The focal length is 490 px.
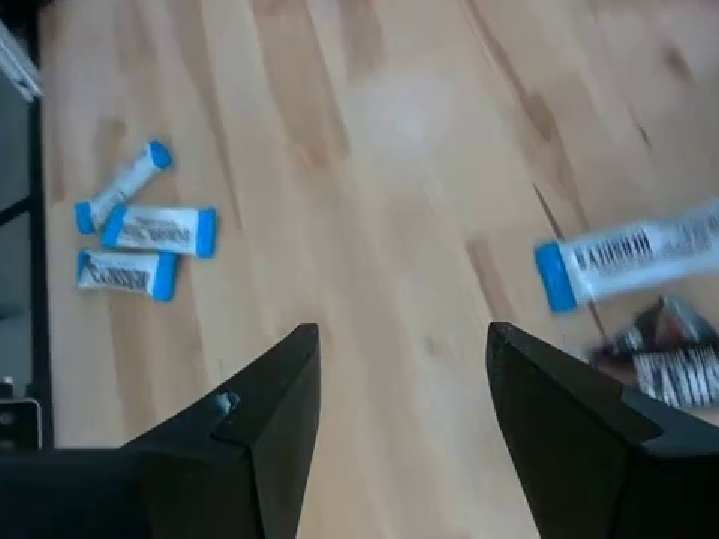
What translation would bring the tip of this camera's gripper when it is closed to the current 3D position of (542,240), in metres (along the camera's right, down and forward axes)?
(0.078, -0.032, 0.130)

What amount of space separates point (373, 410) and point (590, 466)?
7.61 inches

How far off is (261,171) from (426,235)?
0.127m

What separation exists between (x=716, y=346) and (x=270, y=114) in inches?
11.18

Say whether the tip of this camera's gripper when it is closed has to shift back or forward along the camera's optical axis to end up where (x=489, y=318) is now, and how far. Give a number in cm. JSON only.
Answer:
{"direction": "forward", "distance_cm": 13.3}

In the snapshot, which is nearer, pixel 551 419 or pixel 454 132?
pixel 551 419

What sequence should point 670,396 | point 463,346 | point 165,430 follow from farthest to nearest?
point 463,346 → point 670,396 → point 165,430

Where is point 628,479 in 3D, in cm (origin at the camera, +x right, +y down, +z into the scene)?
(3.5, 2.7, 6.2)

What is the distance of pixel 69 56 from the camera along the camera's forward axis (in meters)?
0.457

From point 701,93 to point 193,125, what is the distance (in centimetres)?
31.8

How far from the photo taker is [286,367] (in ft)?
0.272

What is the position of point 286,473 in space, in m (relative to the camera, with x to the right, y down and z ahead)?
(-0.011, 0.031, 0.075)

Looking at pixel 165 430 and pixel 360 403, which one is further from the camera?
pixel 360 403

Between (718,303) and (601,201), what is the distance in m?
0.066

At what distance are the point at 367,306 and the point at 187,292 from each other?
0.433 feet

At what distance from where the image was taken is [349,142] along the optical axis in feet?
0.989

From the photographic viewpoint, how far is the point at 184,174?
0.355 m

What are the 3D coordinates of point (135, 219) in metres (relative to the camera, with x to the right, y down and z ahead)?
(-0.158, -0.035, 0.346)

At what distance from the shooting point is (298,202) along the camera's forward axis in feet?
1.007

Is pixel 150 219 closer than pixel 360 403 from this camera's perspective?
No

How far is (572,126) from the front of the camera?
0.806 ft

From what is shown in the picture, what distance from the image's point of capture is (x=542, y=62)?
260 mm

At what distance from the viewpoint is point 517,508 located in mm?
217

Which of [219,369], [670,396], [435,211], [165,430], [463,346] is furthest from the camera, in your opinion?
[219,369]

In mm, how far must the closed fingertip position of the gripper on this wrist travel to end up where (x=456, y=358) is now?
142

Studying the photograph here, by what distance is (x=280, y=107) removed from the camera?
1.088 ft

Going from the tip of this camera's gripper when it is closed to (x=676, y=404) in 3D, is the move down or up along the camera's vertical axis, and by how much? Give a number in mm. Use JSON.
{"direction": "down", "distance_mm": 36}
